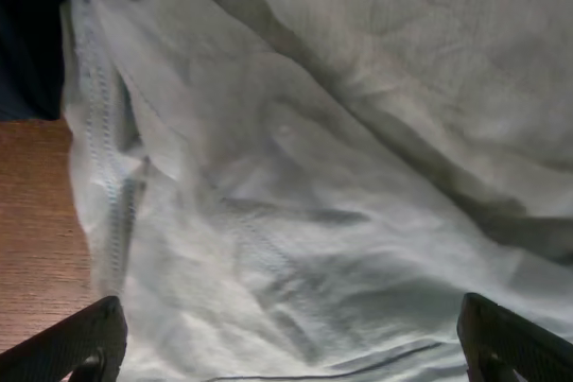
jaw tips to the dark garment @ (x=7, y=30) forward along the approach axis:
3.8 cm
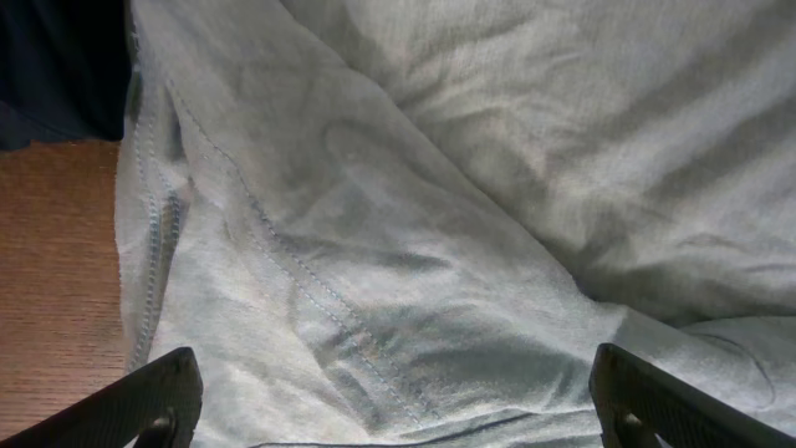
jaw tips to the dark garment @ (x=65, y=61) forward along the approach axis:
3.7 cm
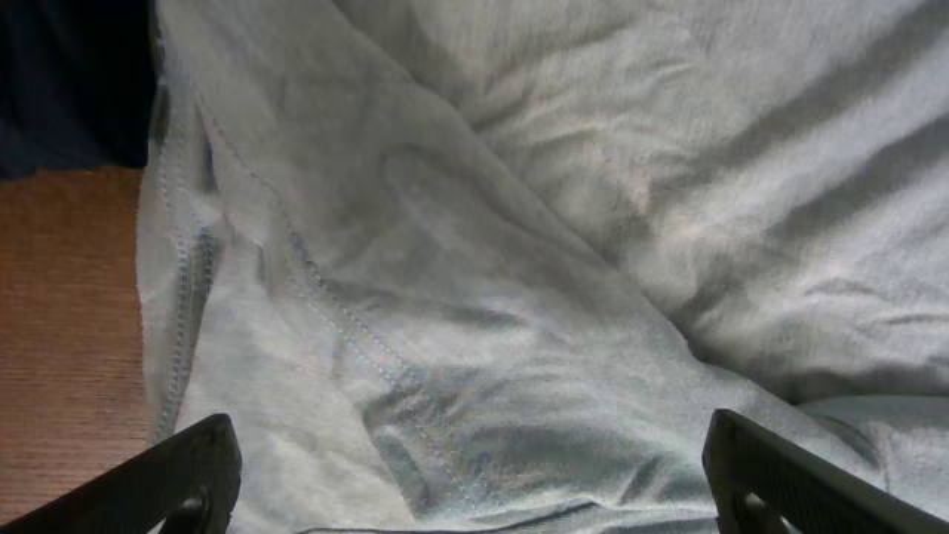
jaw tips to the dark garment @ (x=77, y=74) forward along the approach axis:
3.7 cm
